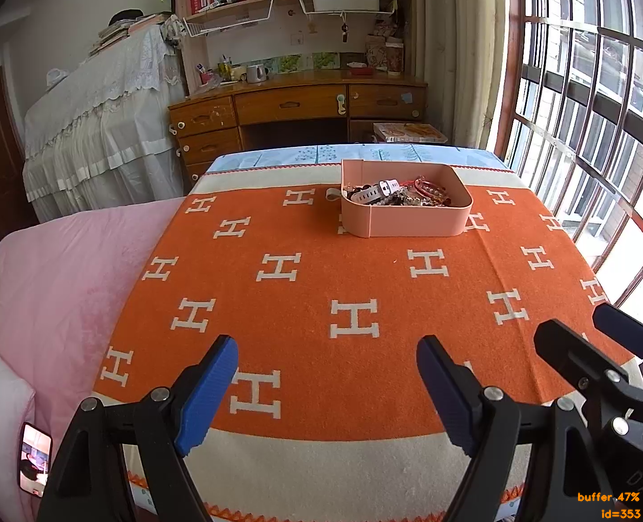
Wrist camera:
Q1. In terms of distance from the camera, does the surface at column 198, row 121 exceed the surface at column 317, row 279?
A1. Yes.

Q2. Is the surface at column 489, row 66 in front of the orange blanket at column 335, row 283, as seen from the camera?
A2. No.

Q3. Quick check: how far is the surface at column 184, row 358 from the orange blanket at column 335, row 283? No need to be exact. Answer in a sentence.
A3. From the surface at column 184, row 358 to the orange blanket at column 335, row 283 it is 0.18 meters.

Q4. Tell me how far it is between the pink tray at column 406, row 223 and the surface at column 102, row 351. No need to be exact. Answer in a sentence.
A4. The distance of the pink tray at column 406, row 223 from the surface at column 102, row 351 is about 0.56 meters.

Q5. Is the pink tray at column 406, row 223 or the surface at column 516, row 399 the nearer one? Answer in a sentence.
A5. Weighing the pink tray at column 406, row 223 against the surface at column 516, row 399 for camera distance, the nearer is the surface at column 516, row 399.

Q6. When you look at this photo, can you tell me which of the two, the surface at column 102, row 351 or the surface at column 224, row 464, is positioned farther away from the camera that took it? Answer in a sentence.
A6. From the camera's viewpoint, the farther of the surface at column 102, row 351 and the surface at column 224, row 464 is the surface at column 102, row 351.

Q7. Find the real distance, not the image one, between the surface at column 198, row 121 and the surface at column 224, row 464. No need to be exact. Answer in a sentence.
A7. The distance separating the surface at column 198, row 121 and the surface at column 224, row 464 is roughly 1.34 meters.

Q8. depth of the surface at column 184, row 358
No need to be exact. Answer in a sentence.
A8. In this image, the depth of the surface at column 184, row 358 is roughly 0.24 meters.

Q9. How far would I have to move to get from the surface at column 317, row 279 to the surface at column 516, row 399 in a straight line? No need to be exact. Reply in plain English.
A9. Straight-line distance, the surface at column 317, row 279 to the surface at column 516, row 399: 0.24 meters.

